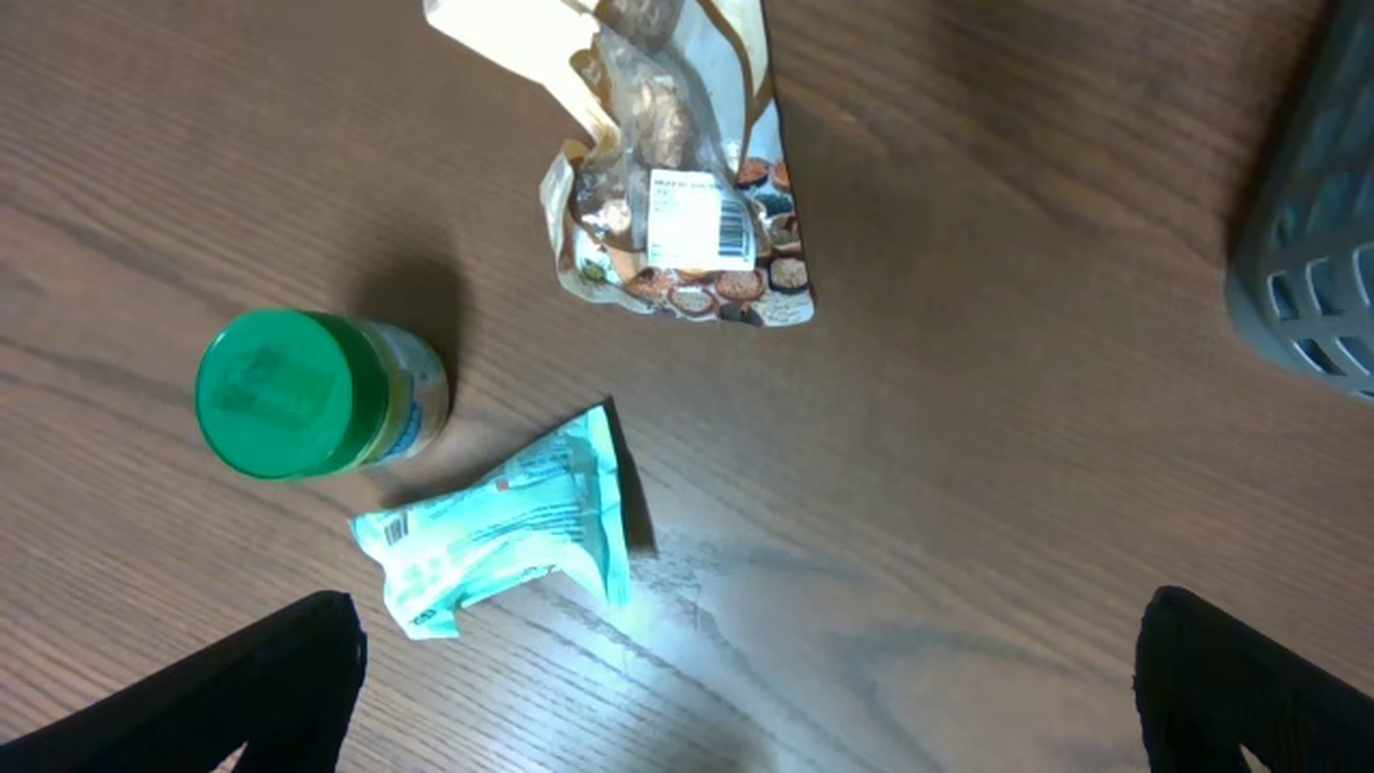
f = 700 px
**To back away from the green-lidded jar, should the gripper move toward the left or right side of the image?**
right

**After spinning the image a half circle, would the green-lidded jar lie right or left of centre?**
right

